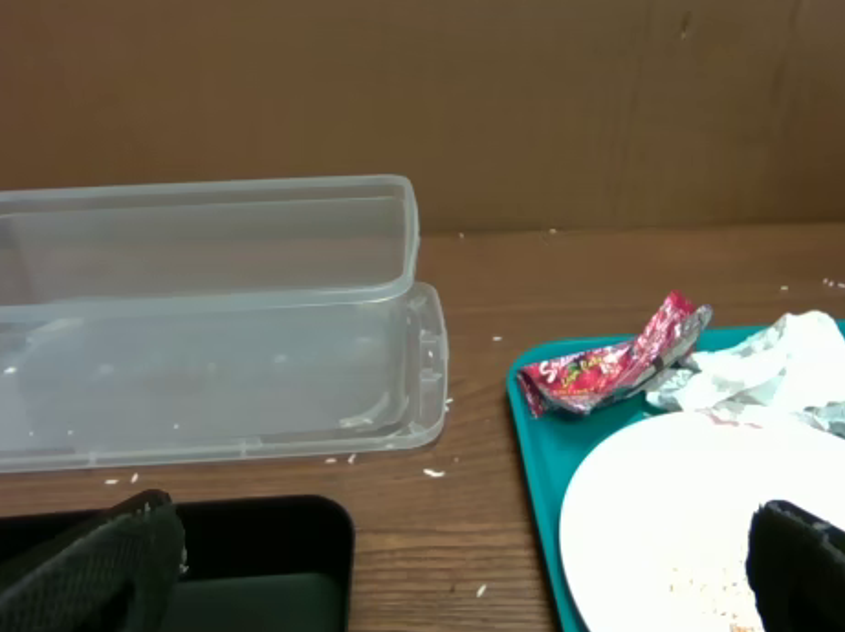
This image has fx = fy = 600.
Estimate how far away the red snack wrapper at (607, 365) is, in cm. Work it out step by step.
Actual size: about 13.4 cm
Opposite edges: (528, 406), (710, 313)
Apparent size = sqrt((710 - 528)^2 + (406 - 313)^2) = 204 px
Distance = focal length * actual size / apparent size = 600 * 13.4 / 204 = 39.4 cm
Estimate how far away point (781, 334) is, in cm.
36.9
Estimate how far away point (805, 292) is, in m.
0.505
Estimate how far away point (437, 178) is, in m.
0.589
